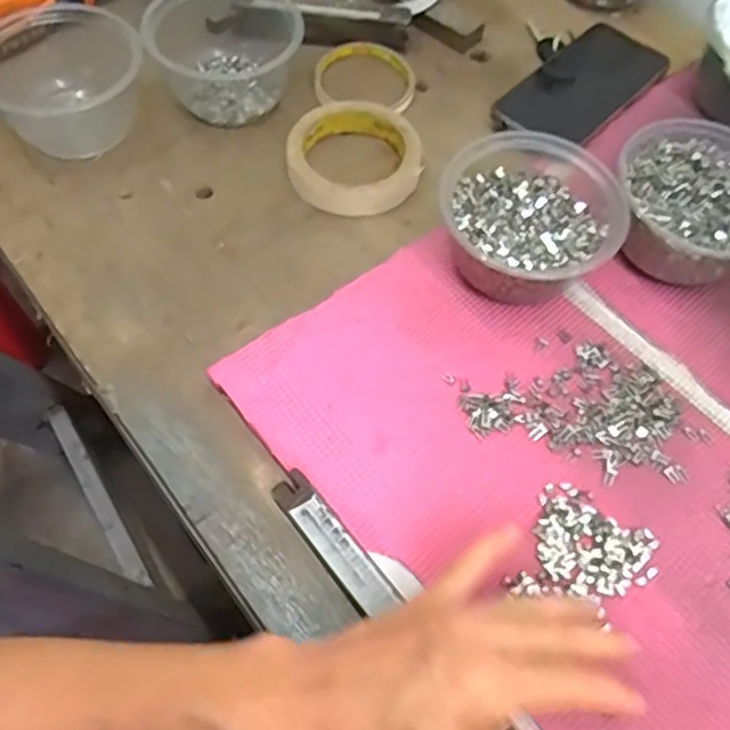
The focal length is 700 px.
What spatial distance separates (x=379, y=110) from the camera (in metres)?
0.537

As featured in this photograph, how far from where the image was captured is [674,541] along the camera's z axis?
0.390m

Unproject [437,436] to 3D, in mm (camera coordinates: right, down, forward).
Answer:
(43, 42, 414)

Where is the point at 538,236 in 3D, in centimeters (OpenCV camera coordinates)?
(11.3, -8.3, 45.4)

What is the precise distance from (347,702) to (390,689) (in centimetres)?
1.8

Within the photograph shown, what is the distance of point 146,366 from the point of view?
0.443 m

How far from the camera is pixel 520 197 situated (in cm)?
47.0

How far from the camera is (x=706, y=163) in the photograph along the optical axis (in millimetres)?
479

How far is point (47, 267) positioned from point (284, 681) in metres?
0.325

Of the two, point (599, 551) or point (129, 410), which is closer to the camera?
point (599, 551)

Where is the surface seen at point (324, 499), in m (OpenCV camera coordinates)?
(-0.023, 0.075, 0.391)

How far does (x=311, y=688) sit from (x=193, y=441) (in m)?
0.177

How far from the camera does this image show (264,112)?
55.2 centimetres

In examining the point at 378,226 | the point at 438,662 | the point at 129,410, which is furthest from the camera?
the point at 378,226

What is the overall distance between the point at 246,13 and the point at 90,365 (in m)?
0.328

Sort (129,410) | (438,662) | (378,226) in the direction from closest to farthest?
(438,662) < (129,410) < (378,226)

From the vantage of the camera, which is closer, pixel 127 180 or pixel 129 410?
pixel 129 410

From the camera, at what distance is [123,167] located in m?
0.522

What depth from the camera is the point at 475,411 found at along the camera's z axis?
42.2cm

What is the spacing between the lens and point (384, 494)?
395mm

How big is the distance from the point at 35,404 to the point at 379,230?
2.242ft

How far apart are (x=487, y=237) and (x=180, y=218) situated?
8.62 inches
